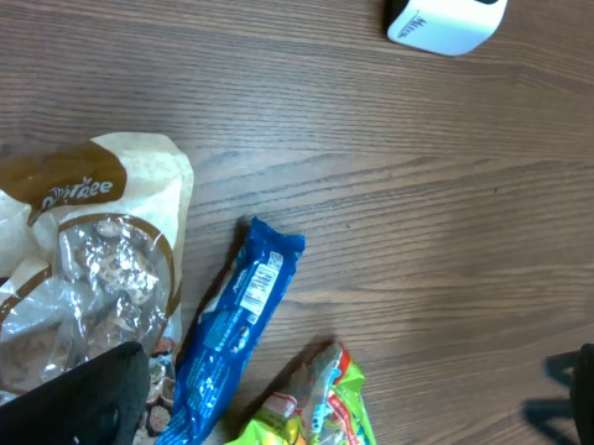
Input: After going 11 cm forward, am I still short of the blue packet?
Output: yep
Input: Could you work out how far sideways the hand needs to shift to line up with the blue packet (centimetres)? Reply in plain English.
Output: The off-center distance of the blue packet from the gripper centerline is 9 cm left.
